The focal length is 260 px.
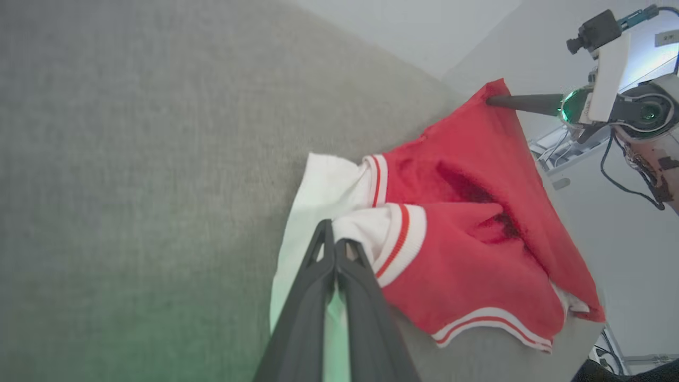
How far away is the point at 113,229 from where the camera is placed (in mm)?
106

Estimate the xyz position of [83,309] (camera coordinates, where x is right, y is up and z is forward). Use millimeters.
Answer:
(-95, -40, 91)

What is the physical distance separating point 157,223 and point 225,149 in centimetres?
5.5

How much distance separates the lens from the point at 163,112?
13.9 centimetres

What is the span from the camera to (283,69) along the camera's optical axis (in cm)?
21.3

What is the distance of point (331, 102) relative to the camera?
0.744ft

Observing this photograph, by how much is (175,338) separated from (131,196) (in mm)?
65

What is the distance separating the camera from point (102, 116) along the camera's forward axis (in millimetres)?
122

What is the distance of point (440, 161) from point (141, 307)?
0.22 m

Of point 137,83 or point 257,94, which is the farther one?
point 257,94

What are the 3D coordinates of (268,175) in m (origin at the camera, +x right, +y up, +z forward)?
(-0.043, 0.016, 0.157)

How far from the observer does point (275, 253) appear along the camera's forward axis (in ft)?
0.46

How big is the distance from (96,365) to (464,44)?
2.599 ft

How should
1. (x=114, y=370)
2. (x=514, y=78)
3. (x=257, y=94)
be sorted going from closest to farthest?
(x=114, y=370) < (x=257, y=94) < (x=514, y=78)

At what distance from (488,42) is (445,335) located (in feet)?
2.40

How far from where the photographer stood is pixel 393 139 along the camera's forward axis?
9.99 inches

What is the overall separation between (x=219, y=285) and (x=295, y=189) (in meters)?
0.07

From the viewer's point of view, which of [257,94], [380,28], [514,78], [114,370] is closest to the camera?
[114,370]

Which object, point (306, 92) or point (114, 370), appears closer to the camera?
point (114, 370)

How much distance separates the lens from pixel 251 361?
4.49 inches

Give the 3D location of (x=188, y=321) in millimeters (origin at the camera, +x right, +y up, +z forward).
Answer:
(-64, -51, 108)

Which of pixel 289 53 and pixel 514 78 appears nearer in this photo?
pixel 289 53

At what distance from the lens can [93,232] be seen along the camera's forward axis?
4.02 inches
